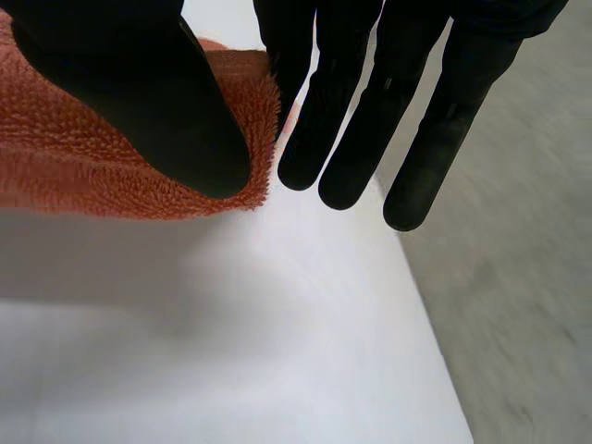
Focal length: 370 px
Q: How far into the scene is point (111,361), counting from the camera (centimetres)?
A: Roughly 18.8 centimetres.
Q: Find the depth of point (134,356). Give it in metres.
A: The camera is 0.197 metres from point (134,356).
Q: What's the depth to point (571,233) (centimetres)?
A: Looks like 49.8 centimetres.
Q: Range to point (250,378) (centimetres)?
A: The camera is 25.0 centimetres from point (250,378).
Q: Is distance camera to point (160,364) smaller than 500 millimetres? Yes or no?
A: yes
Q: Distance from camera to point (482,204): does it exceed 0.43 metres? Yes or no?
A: yes
